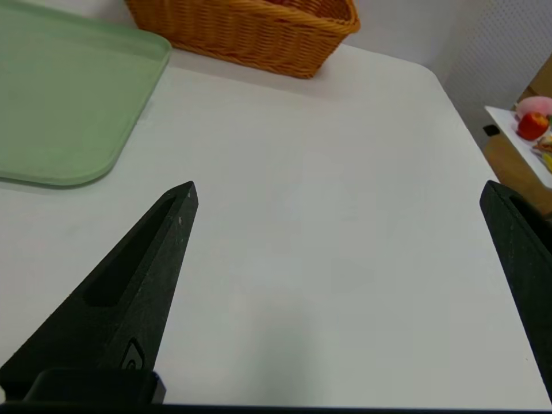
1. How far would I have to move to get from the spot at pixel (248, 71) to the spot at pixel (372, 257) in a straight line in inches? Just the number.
12.0
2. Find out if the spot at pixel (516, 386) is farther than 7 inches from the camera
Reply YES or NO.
YES
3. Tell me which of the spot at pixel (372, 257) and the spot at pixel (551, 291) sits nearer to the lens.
spot at pixel (551, 291)
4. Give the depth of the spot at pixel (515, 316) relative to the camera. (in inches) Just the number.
10.9
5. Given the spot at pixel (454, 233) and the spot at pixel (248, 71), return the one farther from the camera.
spot at pixel (248, 71)
